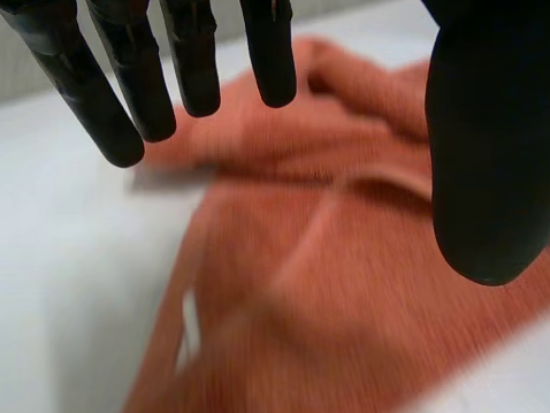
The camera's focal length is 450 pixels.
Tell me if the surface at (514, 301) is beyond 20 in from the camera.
no

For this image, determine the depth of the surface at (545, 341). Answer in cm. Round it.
24 cm

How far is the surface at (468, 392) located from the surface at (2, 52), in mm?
617 mm

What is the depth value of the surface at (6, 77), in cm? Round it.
57 cm

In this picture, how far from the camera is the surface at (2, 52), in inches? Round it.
22 in

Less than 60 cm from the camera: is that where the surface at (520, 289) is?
yes

